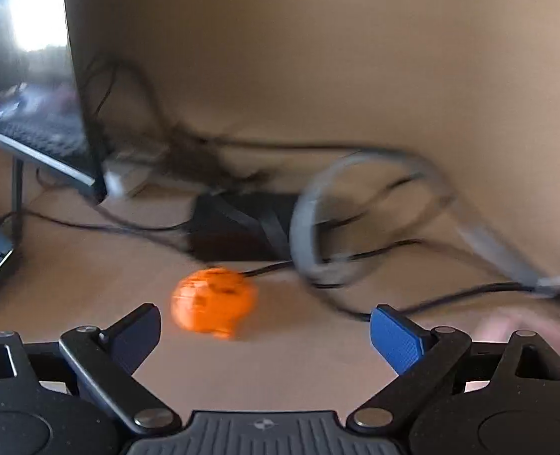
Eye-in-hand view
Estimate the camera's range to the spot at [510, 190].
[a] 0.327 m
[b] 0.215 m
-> b
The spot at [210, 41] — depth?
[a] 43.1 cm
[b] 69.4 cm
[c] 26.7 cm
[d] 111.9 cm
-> c
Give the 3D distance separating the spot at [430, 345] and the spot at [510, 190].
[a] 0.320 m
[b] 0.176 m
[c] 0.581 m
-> b
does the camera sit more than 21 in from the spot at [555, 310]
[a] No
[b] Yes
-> a
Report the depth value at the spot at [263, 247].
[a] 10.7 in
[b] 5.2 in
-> a
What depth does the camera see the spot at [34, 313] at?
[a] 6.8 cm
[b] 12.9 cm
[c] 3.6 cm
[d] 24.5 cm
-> d
